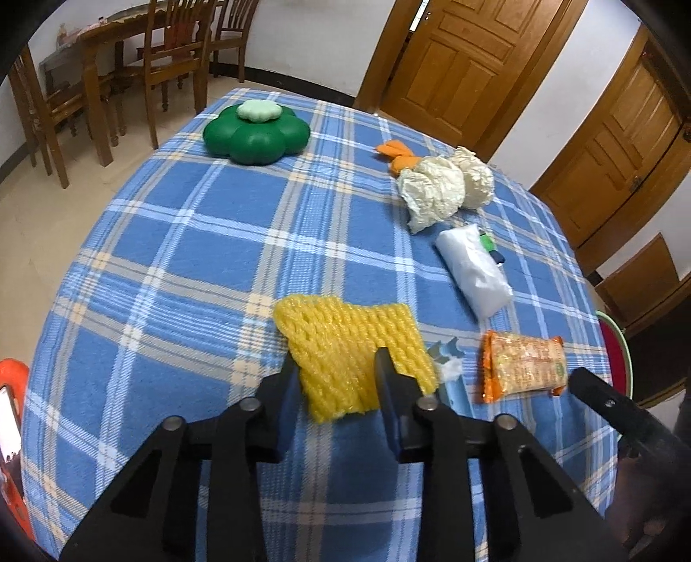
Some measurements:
### Figure out the depth difference between the dark skirting at (293, 79) and the closer point at (451, 238)
[cm] Answer in JSON.
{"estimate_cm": 134.0}

### The point at (530, 382) and the point at (271, 109): which one is nearer to the camera? Answer in JSON.
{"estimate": "point at (530, 382)"}

### Which sits in front relative to the camera, the point at (132, 318) or the point at (151, 126)? Answer in JSON.
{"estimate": "point at (132, 318)"}

### Can you tell how far the point at (528, 331) is from the camera in cm? Answer in JSON.
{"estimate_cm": 18.5}

### How far from the camera would you say the point at (445, 225) is in cm? Answer in JSON.
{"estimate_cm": 21.9}

### What is the true 3D distance from the point at (132, 318) to the dark skirting at (293, 79) in cm? Answer in JSON.
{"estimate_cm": 211.2}

### Could you work out the distance between the point at (151, 126) and the point at (271, 109) in cm? Answer in JSON.
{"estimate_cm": 123.6}

